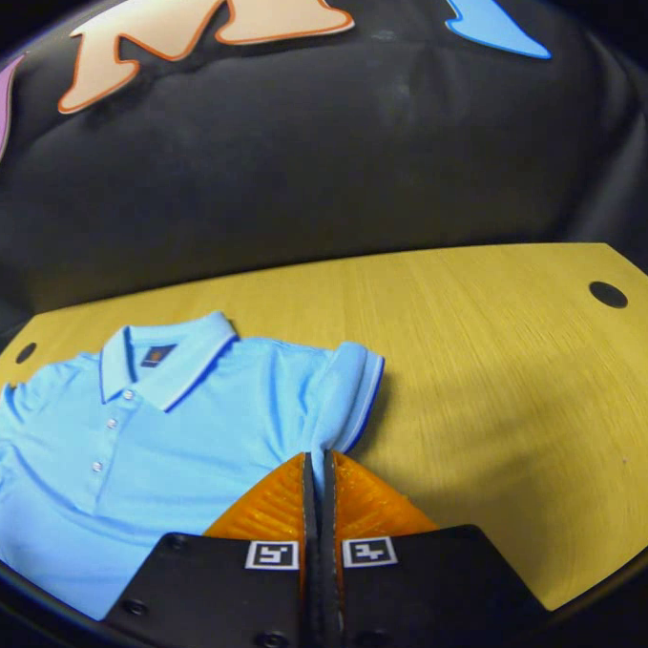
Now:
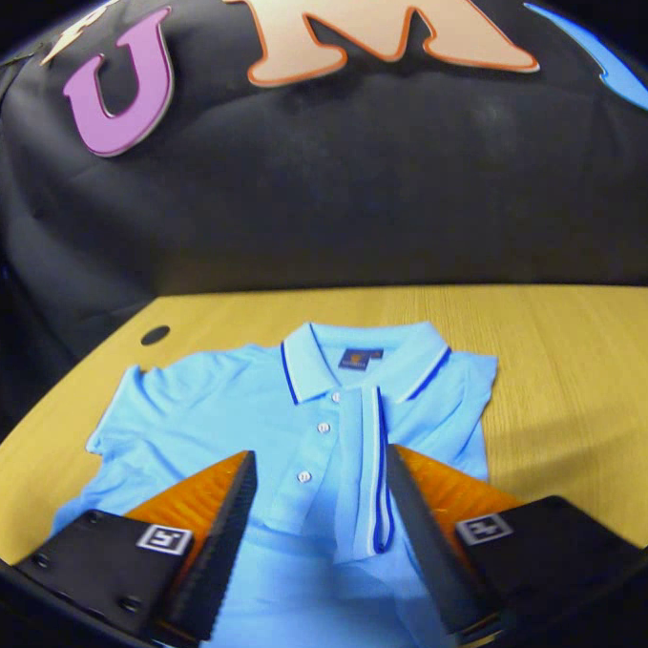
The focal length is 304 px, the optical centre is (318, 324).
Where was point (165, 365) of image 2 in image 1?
[27, 380]
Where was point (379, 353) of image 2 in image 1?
[173, 348]
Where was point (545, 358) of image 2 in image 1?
[336, 338]
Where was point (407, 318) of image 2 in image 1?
[208, 309]
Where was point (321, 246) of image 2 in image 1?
[138, 249]
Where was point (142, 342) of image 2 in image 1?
[17, 360]
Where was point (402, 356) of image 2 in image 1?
[185, 349]
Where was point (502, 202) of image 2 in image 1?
[302, 175]
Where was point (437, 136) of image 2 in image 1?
[224, 121]
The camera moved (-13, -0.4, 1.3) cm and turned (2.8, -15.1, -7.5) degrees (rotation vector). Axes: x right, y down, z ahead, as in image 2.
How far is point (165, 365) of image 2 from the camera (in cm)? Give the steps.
In image 1: (27, 380)
Lens distortion: too large to triangulate
Estimated depth ~ 32.9 cm
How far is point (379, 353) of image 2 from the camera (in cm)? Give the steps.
In image 1: (173, 348)
Lens distortion: too large to triangulate
Estimated depth ~ 30.2 cm
